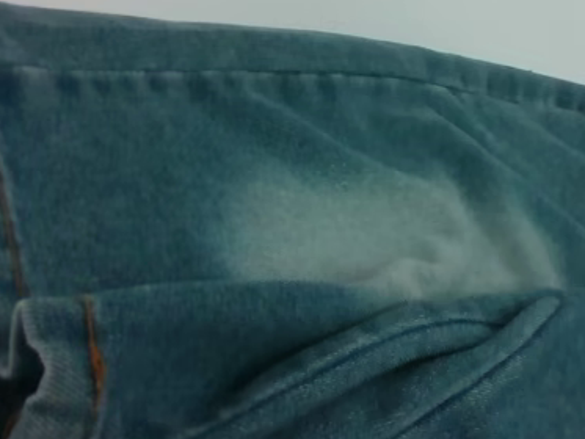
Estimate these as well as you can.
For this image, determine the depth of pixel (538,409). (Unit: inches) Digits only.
11.8

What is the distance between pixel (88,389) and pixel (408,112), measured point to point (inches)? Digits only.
9.4

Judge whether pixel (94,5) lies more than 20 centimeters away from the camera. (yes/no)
Yes.

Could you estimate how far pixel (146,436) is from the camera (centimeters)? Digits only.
22.4

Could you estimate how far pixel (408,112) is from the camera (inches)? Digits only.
16.1

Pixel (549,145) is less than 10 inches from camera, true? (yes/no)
No.

